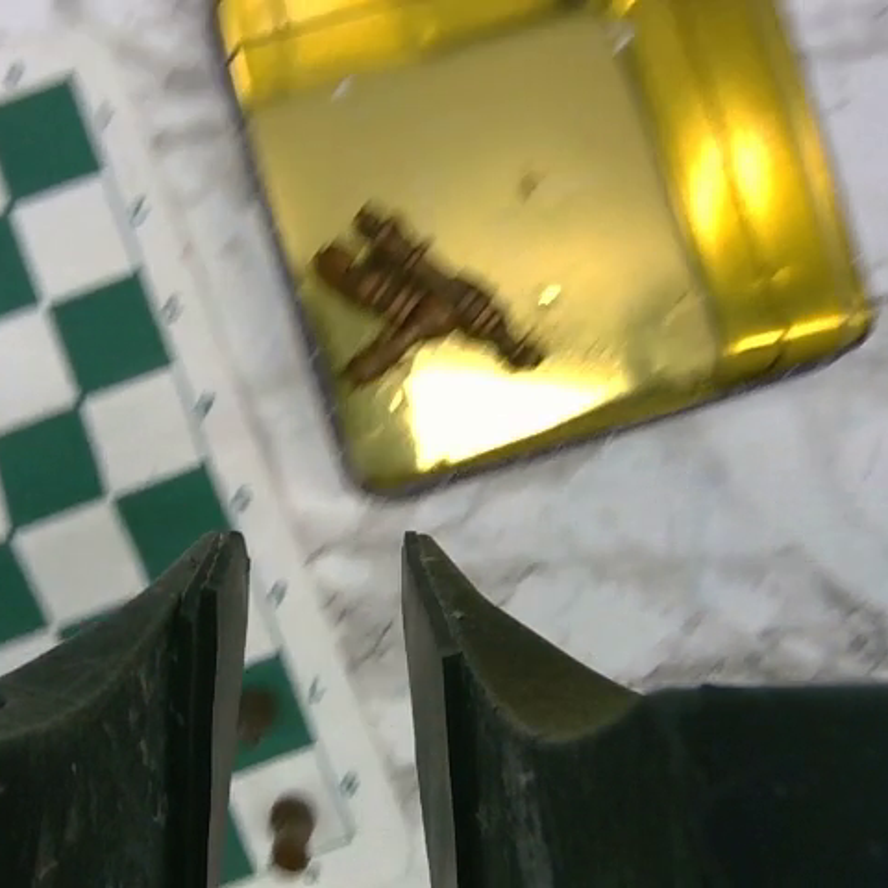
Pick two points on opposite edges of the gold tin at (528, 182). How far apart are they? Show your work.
Physical size ≈ 17.6 cm
Opposite edges: (282, 254), (808, 101)
Size in pixels = √((808 - 282)² + (254 - 101)²) = 548 px
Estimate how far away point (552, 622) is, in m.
0.297
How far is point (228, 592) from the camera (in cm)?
12.4
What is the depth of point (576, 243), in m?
0.293
